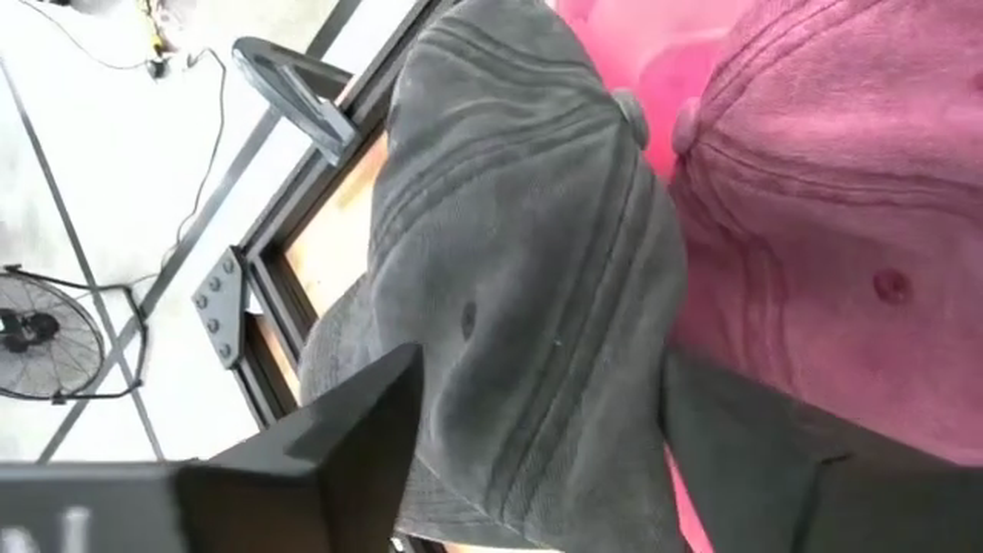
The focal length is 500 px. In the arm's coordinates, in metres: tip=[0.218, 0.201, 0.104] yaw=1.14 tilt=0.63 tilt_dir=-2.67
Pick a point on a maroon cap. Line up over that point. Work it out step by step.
Maroon cap: pixel (827, 186)
Where the gripper would land: (541, 367)
Gap right in the image ≈ 0.056 m
Gap up in the image ≈ 0.042 m
Image right, in the arm's axes = (cos(yaw), sin(yaw)) = (cos(1.14), sin(1.14)) = (0.418, 0.909)
Image up, in the arm's axes = (-sin(yaw), cos(yaw)) = (-0.909, 0.418)
Move = gap right × image right + gap up × image up = 0.056 × (0.418, 0.909) + 0.042 × (-0.909, 0.418) = (-0.015, 0.068) m
Target = tip + move = (0.218, 0.201) + (-0.015, 0.068) = (0.203, 0.269) m
Distance to move = √((-0.015)² + 0.068²) = 0.070 m
Lined up already (within 0.02 m)? 0.070 ≥ 0.02, so no
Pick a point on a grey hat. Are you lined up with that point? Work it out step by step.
Grey hat: pixel (524, 277)
Where the gripper would land: (541, 367)
Gap right in the image ≈ 0.000 m
Gap up in the image ≈ 0.020 m
Image right, in the arm's axes = (cos(yaw), sin(yaw)) = (cos(1.14), sin(1.14)) = (0.418, 0.909)
Image up, in the arm's axes = (-sin(yaw), cos(yaw)) = (-0.909, 0.418)
Move = gap right × image right + gap up × image up = 0.000 × (0.418, 0.909) + 0.020 × (-0.909, 0.418) = (-0.018, 0.008) m
Target = tip + move = (0.218, 0.201) + (-0.018, 0.008) = (0.200, 0.209) m
Distance to move = √((-0.018)² + 0.008²) = 0.01970 m
Lined up (within 0.02 m)? 0.01970 < 0.02, so yes
